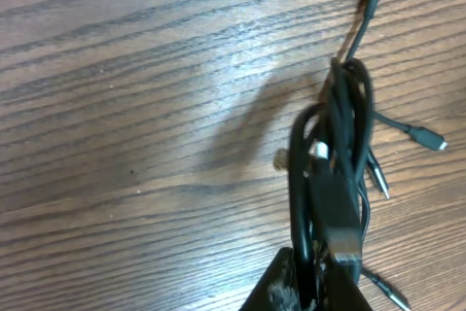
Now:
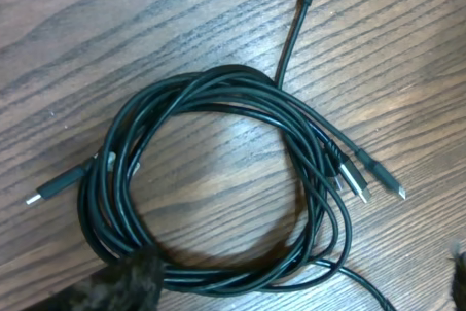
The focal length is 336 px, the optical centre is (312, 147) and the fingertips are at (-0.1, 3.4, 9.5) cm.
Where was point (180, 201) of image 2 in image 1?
[204, 182]
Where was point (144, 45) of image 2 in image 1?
[205, 24]
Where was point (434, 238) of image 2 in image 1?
[423, 264]
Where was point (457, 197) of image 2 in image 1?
[450, 229]
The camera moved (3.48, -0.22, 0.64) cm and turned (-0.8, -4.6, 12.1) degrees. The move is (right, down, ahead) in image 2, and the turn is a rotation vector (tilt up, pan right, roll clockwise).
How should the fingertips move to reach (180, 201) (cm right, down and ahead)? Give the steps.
In image 1: (204, 182)
Lens distortion: small
Corrected for the turn = (204, 182) rotated by (0.8, 4.6, -12.1) degrees = (242, 195)
Disparity in x = 242 - 180 = 62 px
Pixels from centre = 242 - 312 = -70 px
Depth = (focal length × move right - pixels from centre × move ahead) / disparity = (336 × 3.48 - (-70) × 0.64) / 62 = (1169.28 - (-44.8)) / 62 = 1214.08 / 62 = 19.6 cm
Right of the camera = (x - centre x) × depth / focal length = (180 - 312) × 19.6 / 336 = -7.7 cm
Down from the camera = (y - centre y) × depth / focal length = (201 - 147) × 19.6 / 336 = 3.2 cm
Offset = (right, down, depth) - fingertips = (-7.7, 3.2, 19.6) - (-0.1, 3.4, 9.5) = (-7.6, -0.2, 10.1) cm
Would the fingertips close on that exact spot? no
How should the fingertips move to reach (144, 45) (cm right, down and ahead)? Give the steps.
In image 1: (205, 24)
Lens distortion: small
Corrected for the turn = (205, 24) rotated by (0.8, 4.6, -12.1) degrees = (210, 44)
Disparity in x = 210 - 144 = 66 px
Pixels from centre = 210 - 312 = -102 px
Depth = (focal length × move right - pixels from centre × move ahead) / disparity = (336 × 3.48 - (-102) × 0.64) / 66 = (1169.28 - (-65.28)) / 66 = 1234.56 / 66 = 18.7 cm
Right of the camera = (x - centre x) × depth / focal length = (144 - 312) × 18.7 / 336 = -9.3 cm
Down from the camera = (y - centre y) × depth / focal length = (45 - 147) × 18.7 / 336 = -5.7 cm
Offset = (right, down, depth) - fingertips = (-9.3, -5.7, 18.7) - (-0.1, 3.4, 9.5) = (-9.2, -9.1, 9.2) cm
Would the fingertips close on that exact spot? no
